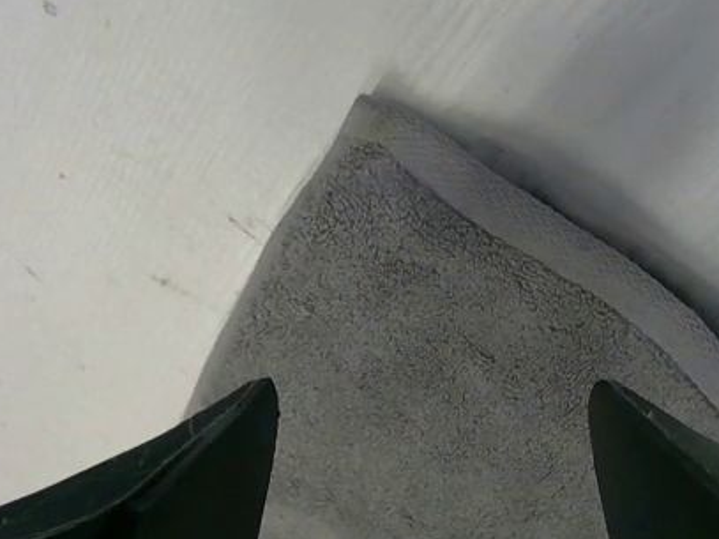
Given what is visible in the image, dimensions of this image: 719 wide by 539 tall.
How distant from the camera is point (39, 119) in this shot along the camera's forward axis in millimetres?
243

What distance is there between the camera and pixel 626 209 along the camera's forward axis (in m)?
0.18

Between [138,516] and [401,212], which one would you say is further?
[401,212]

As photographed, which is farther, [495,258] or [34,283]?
[34,283]

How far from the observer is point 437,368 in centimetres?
22.6

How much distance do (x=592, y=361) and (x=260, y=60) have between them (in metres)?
0.13

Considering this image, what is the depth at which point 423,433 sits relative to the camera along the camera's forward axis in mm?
240

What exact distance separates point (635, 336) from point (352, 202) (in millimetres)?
92

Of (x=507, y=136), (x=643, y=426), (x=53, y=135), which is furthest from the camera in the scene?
(x=53, y=135)

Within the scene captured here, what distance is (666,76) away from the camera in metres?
0.16

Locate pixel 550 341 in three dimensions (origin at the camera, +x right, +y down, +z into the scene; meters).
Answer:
(0.058, 0.022, 0.206)

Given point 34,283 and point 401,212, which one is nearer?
point 401,212

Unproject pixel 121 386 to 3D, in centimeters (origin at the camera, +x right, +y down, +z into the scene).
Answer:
(-9.5, 4.7, 28.7)

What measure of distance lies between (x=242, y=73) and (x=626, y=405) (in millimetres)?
144

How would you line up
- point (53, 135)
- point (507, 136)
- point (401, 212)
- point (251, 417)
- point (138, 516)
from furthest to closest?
point (53, 135)
point (401, 212)
point (507, 136)
point (251, 417)
point (138, 516)

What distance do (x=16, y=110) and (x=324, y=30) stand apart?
0.12m

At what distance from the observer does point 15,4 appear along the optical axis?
0.745 feet

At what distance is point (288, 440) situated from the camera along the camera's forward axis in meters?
0.27

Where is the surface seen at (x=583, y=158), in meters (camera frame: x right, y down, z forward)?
(0.059, -0.029, 0.180)

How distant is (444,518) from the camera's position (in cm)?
25.4

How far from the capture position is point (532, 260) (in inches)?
7.76

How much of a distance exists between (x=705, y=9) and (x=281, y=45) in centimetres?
11.0

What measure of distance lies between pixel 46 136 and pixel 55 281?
58 mm
